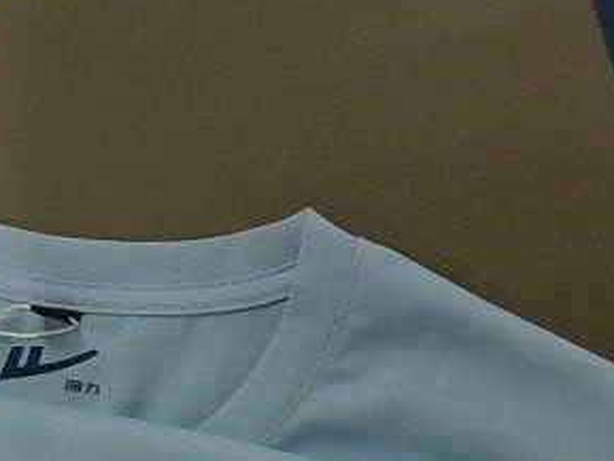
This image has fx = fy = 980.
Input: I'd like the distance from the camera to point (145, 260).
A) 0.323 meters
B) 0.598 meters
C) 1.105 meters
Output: A
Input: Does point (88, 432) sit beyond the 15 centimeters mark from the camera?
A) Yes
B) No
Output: A
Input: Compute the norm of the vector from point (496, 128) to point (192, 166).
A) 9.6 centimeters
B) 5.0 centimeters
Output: A
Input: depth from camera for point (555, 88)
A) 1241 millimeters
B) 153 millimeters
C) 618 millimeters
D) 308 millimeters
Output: D
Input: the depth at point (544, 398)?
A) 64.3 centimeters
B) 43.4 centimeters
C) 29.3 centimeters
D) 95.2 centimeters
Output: C
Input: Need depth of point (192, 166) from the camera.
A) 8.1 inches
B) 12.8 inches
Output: B
